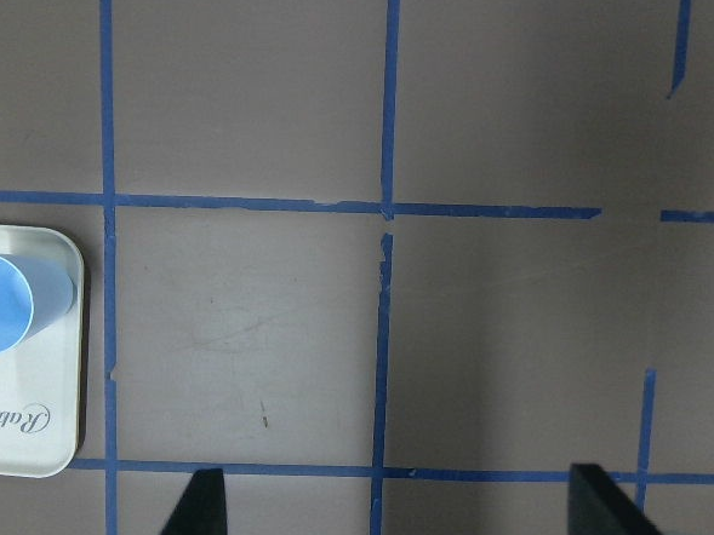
For this image, determine the depth of pixel (13, 460). In inches, please. Digits only.

19.6

Can you tell how far pixel (121, 458) is from the camera in inches? Digits only.

19.7

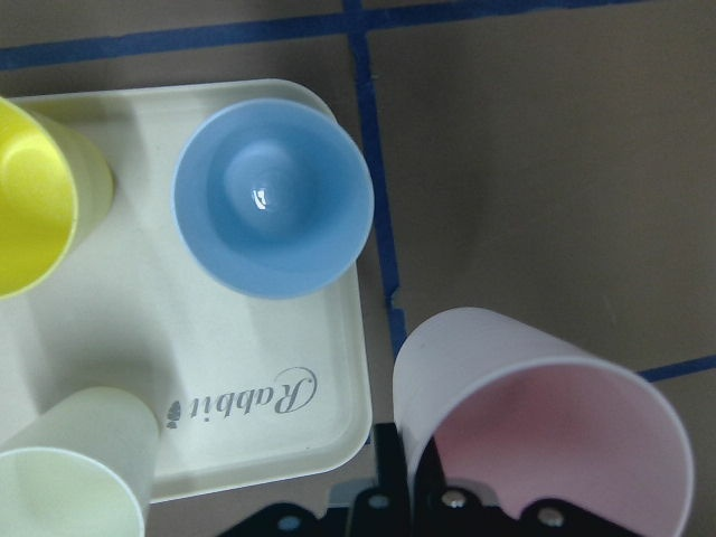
For this image, determine the depth of pixel (497, 196). In inches, please. Digits only.

11.9

Can you tell how far pixel (7, 241) is from the camera in inches? Digits only.

9.5

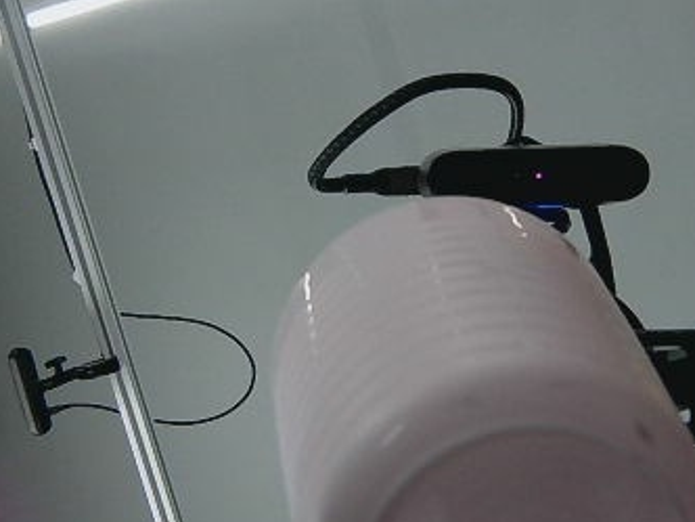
For this image, determine the depth of pixel (139, 453). In inches, please. Digits only.

56.1

Can you tell how far pixel (488, 227) is from the camera in inches? Digits only.

6.5

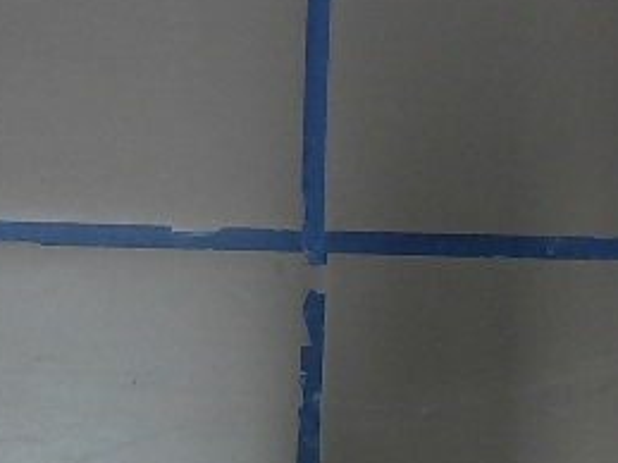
For this image, determine the depth of pixel (249, 106). In inches, please. Digits only.

19.2

Can you tell how far pixel (592, 449) is from the camera in inches? Digits only.

19.5

